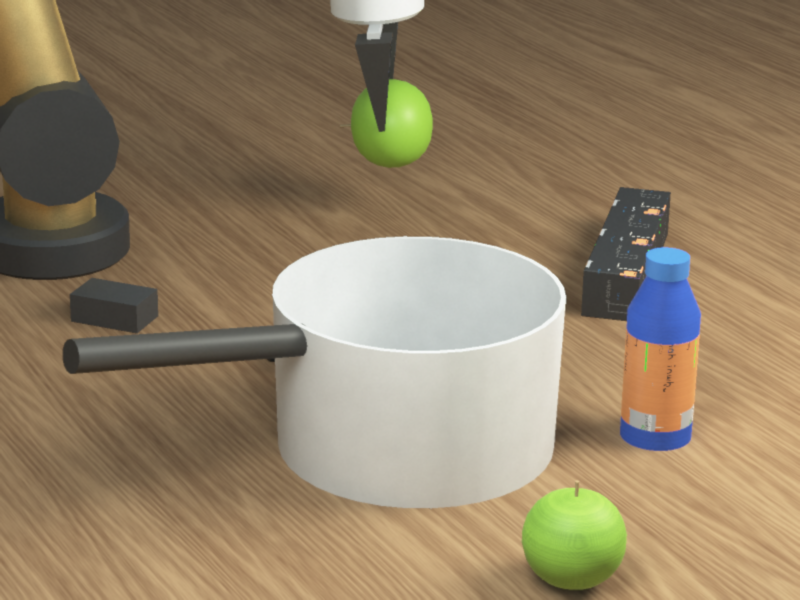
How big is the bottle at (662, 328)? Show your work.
Real span ≈ 14.4 cm
Edges: (654, 450), (668, 248)
Span in the image = √((668 - 654)² + (450 - 248)²) = 202 px
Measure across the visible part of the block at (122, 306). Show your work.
Real span ≈ 6.9 cm
Edges: (70, 298), (157, 312)
Span in the image = √((157 - 70)² + (312 - 298)²) = 88 px
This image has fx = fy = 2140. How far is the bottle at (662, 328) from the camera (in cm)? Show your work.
Distance = focal length · real span / span in the image = 2140 · 14.4 / 202 = 152.6 cm
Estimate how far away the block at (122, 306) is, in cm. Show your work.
Distance = focal length · real span / span in the image = 2140 · 6.9 / 88 = 167.8 cm
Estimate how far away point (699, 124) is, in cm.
214.9
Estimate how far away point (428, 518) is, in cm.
140.5
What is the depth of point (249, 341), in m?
1.38
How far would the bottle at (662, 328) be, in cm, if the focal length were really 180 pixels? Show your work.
Distance = focal length · real span / span in the image = 180 · 14.4 / 202 = 12.8 cm
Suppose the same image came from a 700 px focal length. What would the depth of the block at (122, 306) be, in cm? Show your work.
Distance = focal length · real span / span in the image = 700 · 6.9 / 88 = 54.9 cm
